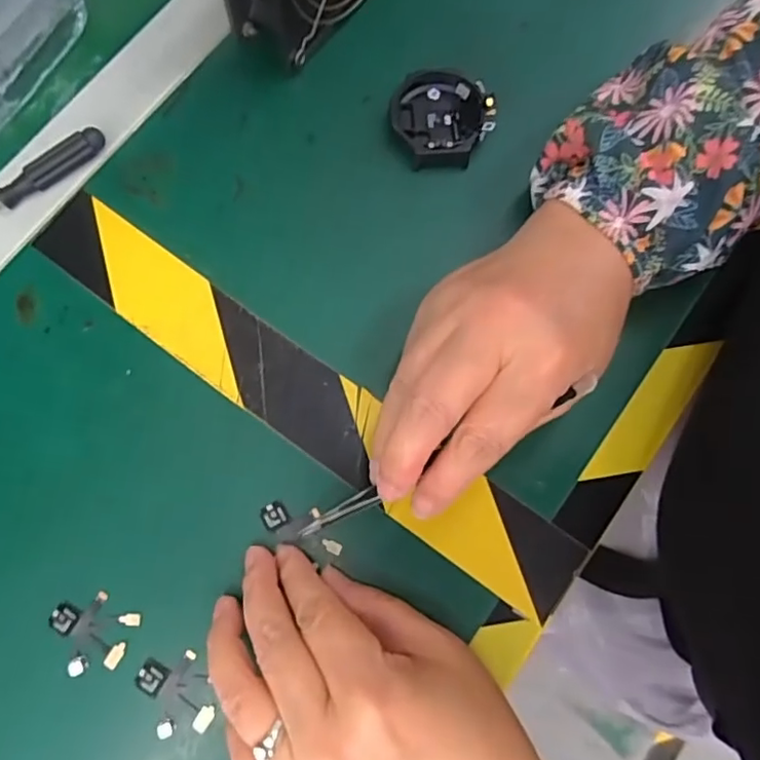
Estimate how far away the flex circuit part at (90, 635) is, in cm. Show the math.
Endpoints: (48, 622), (141, 622)
Physical span ≈ 3.9 cm
Span in the image = 141 - 48 = 93 px
Focal length ≈ 600 px
Distance = focal length · physical span / span in the image = 600 · 3.9 / 93 = 25.2 cm
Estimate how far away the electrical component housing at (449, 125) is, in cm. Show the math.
Endpoints: (388, 119), (495, 119)
Physical span ≈ 5.6 cm
Span in the image = 495 - 388 = 107 px
Distance = focal length · physical span / span in the image = 600 · 5.6 / 107 = 31.4 cm
